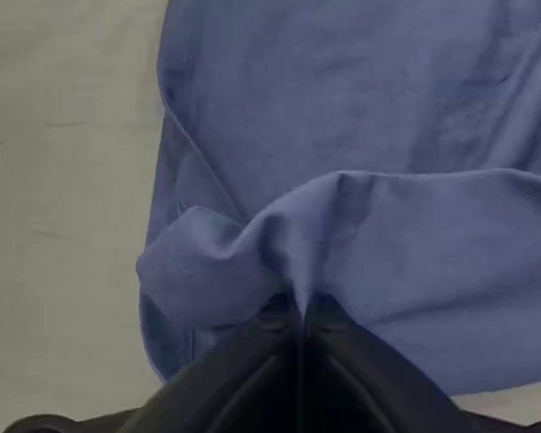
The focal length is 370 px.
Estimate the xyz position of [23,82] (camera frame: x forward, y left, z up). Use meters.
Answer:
(0.176, 0.145, 0.069)

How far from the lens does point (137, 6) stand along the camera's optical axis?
182 millimetres

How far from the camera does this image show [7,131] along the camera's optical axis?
0.578 ft

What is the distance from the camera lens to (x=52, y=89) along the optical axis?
17.7 cm

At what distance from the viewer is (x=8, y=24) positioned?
0.182 meters

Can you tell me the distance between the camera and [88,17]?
0.181m

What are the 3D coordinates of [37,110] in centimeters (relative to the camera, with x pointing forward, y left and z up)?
(17.9, 13.3, 5.3)

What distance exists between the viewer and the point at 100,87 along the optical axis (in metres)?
0.178

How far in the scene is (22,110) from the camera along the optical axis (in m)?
0.177

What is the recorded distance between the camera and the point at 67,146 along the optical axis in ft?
0.603

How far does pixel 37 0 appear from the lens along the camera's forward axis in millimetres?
186

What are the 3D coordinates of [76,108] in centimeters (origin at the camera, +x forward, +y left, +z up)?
(17.9, 10.6, 5.3)
